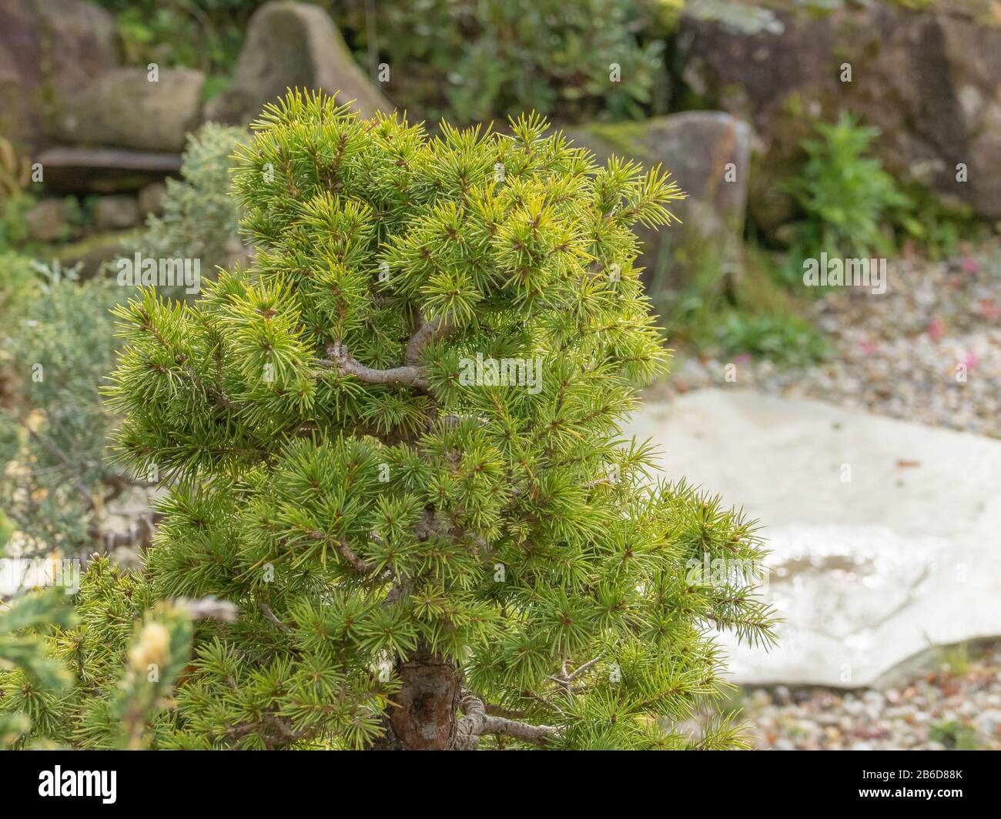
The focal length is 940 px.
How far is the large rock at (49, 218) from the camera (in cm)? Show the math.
Endpoints: (24, 215), (74, 215)
Actual span ~ 34.1 cm
Apparent span = 74 - 24 = 50 px
Distance = focal length * actual span / apparent span = 940 * 34.1 / 50 = 641.1 cm
